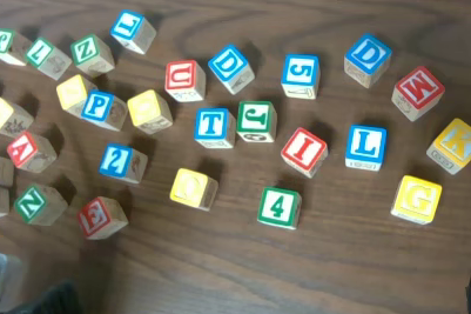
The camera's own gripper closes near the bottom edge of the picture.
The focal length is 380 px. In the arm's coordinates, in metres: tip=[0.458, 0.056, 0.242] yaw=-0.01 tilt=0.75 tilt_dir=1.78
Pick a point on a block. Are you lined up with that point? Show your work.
Block: pixel (461, 141)
Spot straight below the gripper: (321, 286)
Gap right in the picture: about 0.117 m
Gap up in the picture: about 0.110 m
Picture right, in the arm's axes = (cos(yaw), sin(yaw)) = (cos(-0.01), sin(-0.01)) = (1.000, -0.010)
Picture up, in the arm's axes = (-sin(yaw), cos(yaw)) = (0.010, 1.000)
Move = gap right * picture right + gap up * picture up = 0.117 * (1.000, -0.010) + 0.110 * (0.010, 1.000) = (0.118, 0.109) m
Target = tip + move = (0.458, 0.056) + (0.118, 0.109) = (0.576, 0.165) m
Length of the move = sqrt(0.118^2 + 0.109^2) = 0.161 m
Lined up (within 0.02 m)? 0.161 >= 0.02, so no
